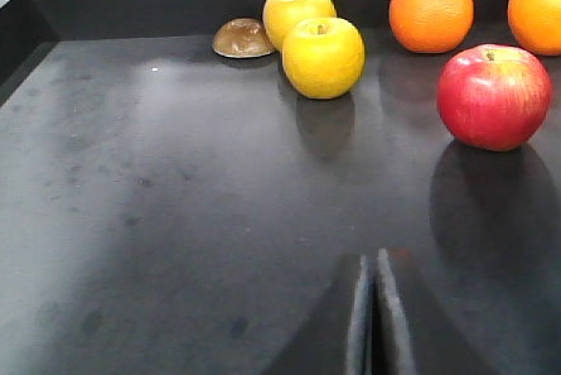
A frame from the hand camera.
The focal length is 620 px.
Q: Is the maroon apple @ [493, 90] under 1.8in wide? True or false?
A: false
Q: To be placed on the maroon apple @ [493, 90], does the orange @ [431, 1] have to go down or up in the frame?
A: down
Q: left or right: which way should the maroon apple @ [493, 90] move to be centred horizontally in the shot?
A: left
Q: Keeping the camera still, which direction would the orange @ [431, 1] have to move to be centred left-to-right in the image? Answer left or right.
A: left
